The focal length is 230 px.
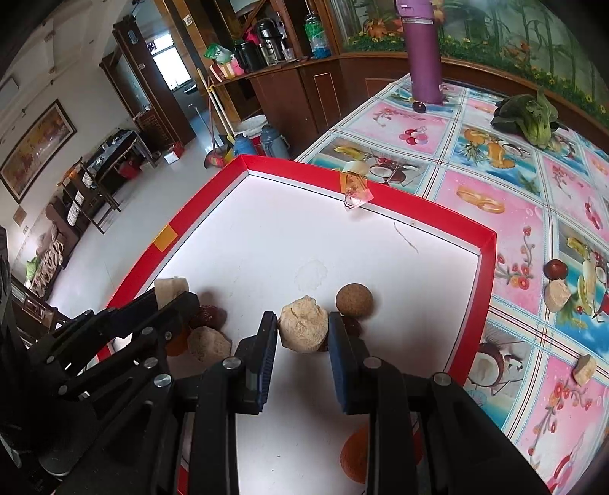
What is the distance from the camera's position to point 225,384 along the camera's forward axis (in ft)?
0.216

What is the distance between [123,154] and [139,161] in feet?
2.268

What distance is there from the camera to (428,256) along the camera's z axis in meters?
0.155

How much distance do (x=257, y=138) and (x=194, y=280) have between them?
1573 mm

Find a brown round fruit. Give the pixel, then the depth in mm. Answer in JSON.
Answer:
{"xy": [353, 299], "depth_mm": 133}

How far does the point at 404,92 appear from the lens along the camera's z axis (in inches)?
13.39

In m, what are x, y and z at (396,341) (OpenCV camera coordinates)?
(0.059, 0.052, 0.130)

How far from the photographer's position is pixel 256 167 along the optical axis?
0.243 metres

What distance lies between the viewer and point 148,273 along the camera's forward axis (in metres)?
0.199

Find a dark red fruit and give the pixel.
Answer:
(554, 268)

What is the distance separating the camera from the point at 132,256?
161.2 centimetres

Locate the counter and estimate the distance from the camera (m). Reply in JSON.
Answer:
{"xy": [495, 178], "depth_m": 0.181}

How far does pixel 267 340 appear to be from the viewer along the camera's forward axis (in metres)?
0.093

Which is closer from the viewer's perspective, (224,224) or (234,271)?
(234,271)

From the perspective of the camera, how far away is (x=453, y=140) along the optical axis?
234mm

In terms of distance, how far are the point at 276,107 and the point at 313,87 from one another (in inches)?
12.98

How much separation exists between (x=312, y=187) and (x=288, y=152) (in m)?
1.475

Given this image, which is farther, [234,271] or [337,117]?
[337,117]

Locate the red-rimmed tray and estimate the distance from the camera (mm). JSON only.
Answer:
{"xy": [487, 251], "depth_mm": 130}

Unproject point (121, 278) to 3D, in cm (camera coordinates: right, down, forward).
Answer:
(-147.4, 17.0, 150.0)

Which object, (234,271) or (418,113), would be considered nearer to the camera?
(234,271)

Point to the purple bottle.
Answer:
(423, 50)
